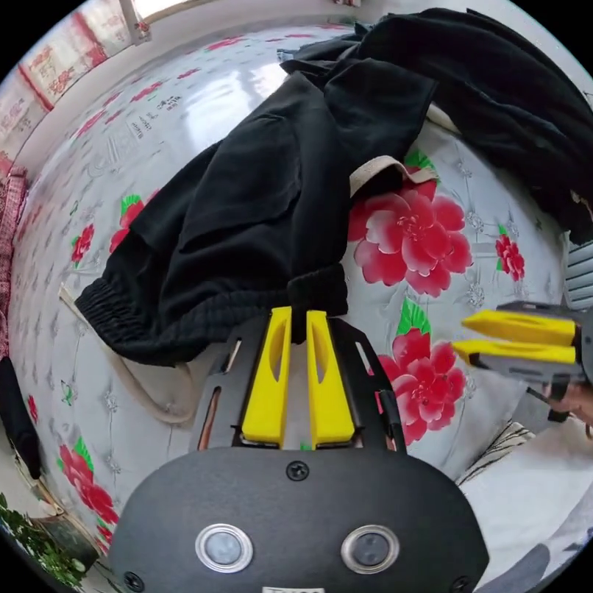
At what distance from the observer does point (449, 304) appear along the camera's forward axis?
0.180 m

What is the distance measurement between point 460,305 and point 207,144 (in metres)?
0.410

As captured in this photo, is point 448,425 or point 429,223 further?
point 429,223

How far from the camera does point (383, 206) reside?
205 millimetres

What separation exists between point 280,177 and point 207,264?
0.107 meters

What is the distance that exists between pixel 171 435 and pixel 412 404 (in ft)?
0.827

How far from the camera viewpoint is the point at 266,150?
18.3cm

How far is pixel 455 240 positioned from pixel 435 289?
73 millimetres

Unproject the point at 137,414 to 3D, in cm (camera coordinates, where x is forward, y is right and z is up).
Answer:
(17.1, -18.5, -13.2)

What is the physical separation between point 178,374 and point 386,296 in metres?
0.222

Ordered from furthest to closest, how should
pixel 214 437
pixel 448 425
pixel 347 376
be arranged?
pixel 448 425, pixel 347 376, pixel 214 437

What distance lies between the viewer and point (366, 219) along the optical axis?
0.203 m

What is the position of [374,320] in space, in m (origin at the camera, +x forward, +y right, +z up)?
(0.182, 0.073, -0.022)

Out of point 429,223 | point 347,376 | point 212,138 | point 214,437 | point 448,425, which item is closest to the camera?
point 214,437

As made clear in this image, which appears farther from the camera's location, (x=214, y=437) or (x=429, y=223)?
(x=429, y=223)

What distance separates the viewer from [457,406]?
0.511ft

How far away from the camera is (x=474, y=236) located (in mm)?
193

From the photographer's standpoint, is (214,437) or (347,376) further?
(347,376)

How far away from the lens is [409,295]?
184 mm

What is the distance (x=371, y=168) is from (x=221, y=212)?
14.7cm

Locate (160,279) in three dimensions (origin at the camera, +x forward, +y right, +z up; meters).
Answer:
(0.198, -0.150, 0.021)

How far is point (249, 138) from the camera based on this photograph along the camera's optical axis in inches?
7.34

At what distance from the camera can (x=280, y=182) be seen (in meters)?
0.181
